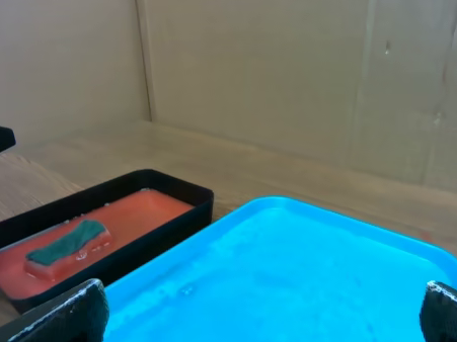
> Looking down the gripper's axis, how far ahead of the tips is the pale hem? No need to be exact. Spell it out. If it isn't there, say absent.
absent
